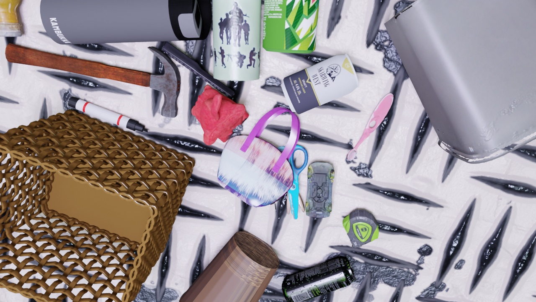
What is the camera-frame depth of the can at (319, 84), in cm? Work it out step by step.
Edges: (285, 98), (354, 68)
Physical size across the view: about 12.2 cm
Size in the image = sqrt((354 - 285)^2 + (98 - 68)^2) = 75 px
Focal length: about 380 px
Depth = focal length * physical size / size in the image = 380 * 12.2 / 75 = 61.8 cm
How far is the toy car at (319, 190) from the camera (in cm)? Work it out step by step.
Edges: (321, 161), (317, 218)
Physical size across the view: about 10.2 cm
Size in the image = sqrt((321 - 317)^2 + (218 - 161)^2) = 57 px
Depth = focal length * physical size / size in the image = 380 * 10.2 / 57 = 68.0 cm
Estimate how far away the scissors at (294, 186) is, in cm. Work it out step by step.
Edges: (281, 146), (297, 218)
Physical size across the view: about 13.2 cm
Size in the image = sqrt((297 - 281)^2 + (218 - 146)^2) = 74 px
Depth = focal length * physical size / size in the image = 380 * 13.2 / 74 = 67.8 cm
